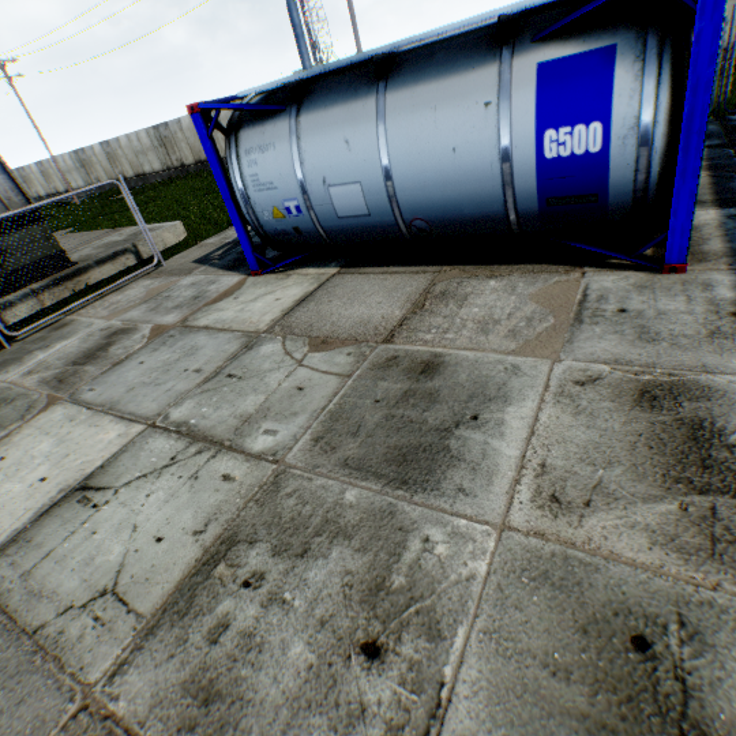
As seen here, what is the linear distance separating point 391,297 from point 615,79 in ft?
11.4

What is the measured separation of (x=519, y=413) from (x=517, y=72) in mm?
3832

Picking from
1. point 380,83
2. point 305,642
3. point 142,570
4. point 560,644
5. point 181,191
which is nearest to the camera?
point 560,644

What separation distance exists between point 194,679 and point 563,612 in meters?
2.14

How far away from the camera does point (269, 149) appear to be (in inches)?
265

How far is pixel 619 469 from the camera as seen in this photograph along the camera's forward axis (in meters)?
3.10

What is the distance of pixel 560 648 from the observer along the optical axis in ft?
7.63

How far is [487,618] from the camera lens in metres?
2.52

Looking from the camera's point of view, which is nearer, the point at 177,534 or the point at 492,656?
the point at 492,656

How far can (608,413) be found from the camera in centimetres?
354

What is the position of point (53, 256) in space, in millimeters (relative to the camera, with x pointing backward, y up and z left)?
(-10798, 2820, 7913)

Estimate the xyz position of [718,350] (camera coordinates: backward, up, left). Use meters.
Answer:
(-3.84, 0.16, -3.07)

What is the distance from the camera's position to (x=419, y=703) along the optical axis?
7.45ft

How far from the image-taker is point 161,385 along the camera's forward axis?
568 centimetres

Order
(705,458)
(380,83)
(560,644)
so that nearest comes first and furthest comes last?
1. (560,644)
2. (705,458)
3. (380,83)

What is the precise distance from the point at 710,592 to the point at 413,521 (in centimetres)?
168

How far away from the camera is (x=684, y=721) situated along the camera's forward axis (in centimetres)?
200

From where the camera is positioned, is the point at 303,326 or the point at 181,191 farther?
the point at 181,191

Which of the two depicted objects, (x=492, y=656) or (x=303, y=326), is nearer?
(x=492, y=656)

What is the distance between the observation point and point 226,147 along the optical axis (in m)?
7.19

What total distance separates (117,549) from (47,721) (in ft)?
3.69

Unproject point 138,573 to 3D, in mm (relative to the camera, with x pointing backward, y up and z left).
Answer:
(-3320, -1528, 1721)

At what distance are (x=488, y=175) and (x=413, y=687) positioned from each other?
523cm
